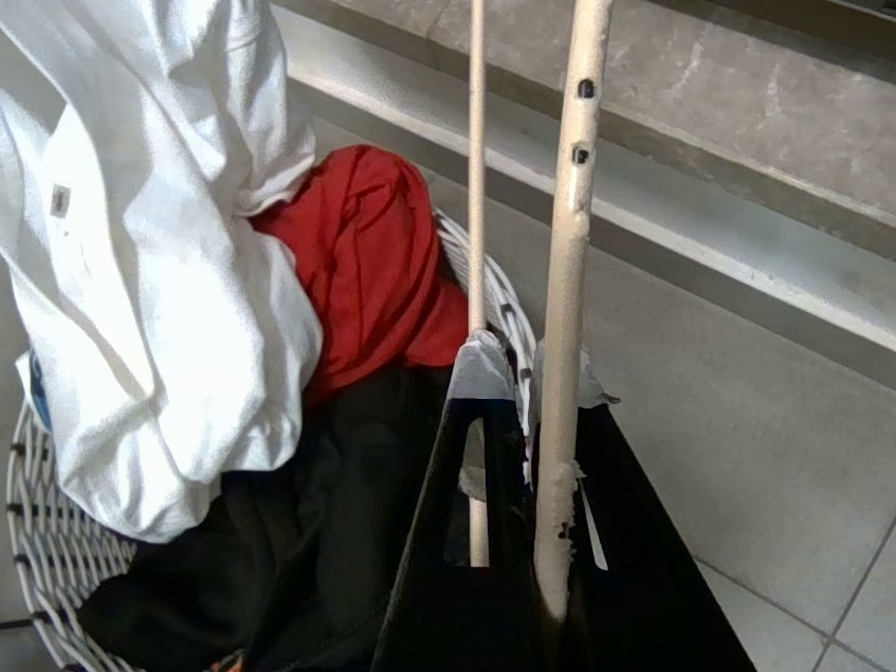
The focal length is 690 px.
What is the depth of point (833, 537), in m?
0.633
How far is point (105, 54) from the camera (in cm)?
32.0
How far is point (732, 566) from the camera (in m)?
0.651
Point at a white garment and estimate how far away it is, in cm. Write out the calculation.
Position in the image: (127, 133)
Edge pixels: (10, 272), (313, 150)
Apparent size = √((313 - 10)² + (272 - 150)²) = 327 px
True size ≈ 16.8 cm
Distance = focal length · true size / apparent size = 690 · 16.8 / 327 = 35.4 cm
